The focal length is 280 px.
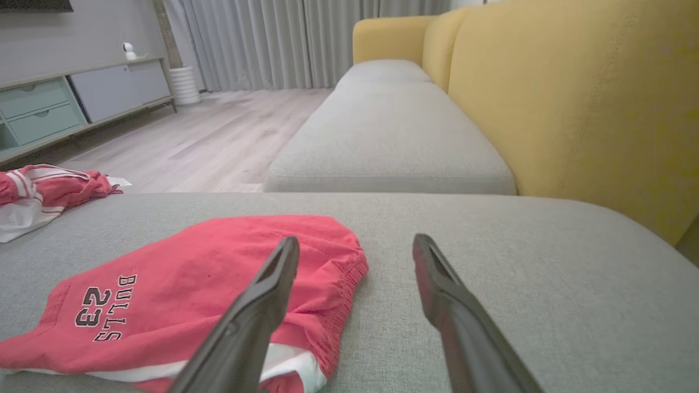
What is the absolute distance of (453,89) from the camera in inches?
52.55

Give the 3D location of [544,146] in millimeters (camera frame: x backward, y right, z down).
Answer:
(-531, 366, -94)

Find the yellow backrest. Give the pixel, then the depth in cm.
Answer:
[586,95], 44.6 cm

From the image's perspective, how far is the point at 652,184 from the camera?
458mm

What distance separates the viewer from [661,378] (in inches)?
6.99

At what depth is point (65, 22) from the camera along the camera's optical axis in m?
2.10

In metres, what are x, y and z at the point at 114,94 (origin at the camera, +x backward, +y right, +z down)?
(-2.144, -1.765, -0.768)

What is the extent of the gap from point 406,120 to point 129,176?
154.2 centimetres

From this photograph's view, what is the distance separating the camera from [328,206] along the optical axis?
0.41m

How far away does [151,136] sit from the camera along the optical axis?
85.27 inches

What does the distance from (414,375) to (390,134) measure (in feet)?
1.93

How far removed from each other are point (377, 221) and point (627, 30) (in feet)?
1.48

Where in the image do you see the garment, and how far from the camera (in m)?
(213,291), 0.217 m

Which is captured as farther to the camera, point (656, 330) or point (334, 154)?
point (334, 154)

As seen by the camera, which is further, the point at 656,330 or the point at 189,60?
the point at 189,60

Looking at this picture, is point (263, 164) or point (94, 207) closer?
point (94, 207)

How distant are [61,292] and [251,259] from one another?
196 millimetres

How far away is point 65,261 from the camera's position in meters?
0.32

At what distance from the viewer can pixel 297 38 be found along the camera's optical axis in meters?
3.45
